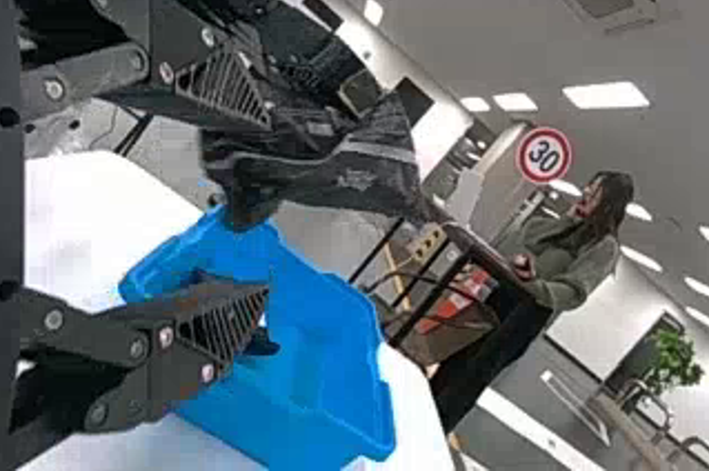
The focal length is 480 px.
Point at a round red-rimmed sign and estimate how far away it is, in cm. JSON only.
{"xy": [543, 156], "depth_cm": 396.0}
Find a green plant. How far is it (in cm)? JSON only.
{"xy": [676, 372], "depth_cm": 681.4}
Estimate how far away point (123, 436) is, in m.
0.32
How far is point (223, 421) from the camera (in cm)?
35.6
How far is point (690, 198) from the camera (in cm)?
474.1
